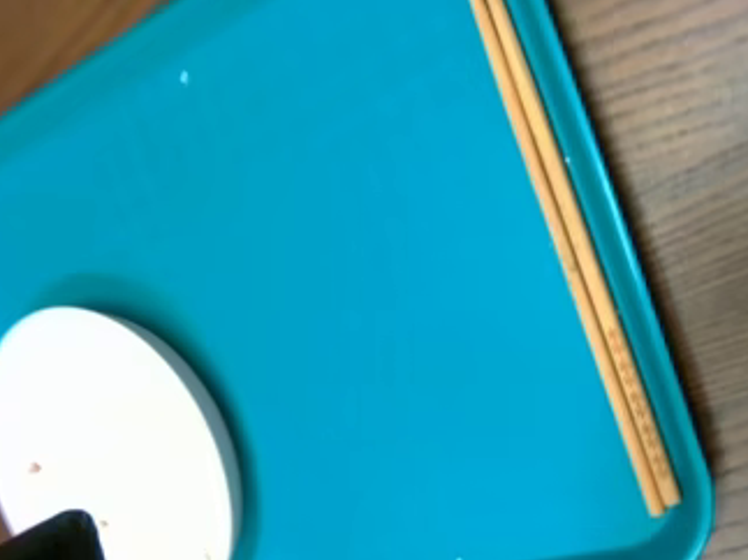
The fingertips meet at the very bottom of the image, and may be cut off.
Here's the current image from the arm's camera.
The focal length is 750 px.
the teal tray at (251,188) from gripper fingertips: 11.4 in
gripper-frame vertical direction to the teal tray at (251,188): down
